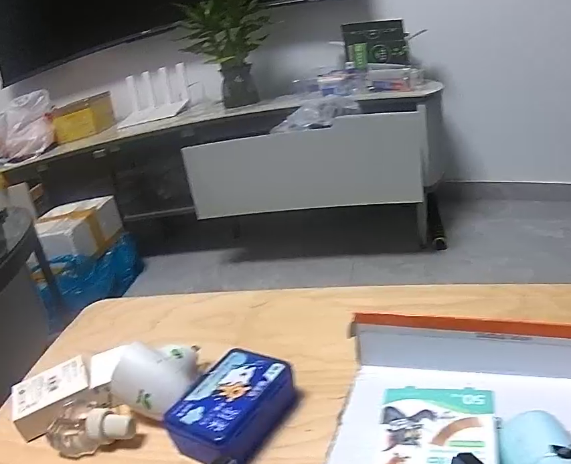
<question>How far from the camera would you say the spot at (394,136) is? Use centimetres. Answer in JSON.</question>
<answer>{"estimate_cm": 113.8}</answer>
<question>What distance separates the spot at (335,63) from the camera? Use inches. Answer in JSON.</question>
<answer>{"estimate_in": 60.9}</answer>
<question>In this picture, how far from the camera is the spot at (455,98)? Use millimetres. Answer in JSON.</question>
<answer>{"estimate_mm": 1504}</answer>
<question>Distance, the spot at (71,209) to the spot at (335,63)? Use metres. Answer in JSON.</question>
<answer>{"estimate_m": 0.915}</answer>
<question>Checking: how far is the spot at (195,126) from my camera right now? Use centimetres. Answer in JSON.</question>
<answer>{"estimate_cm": 135.5}</answer>
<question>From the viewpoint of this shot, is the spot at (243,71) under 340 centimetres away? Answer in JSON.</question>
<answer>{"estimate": true}</answer>
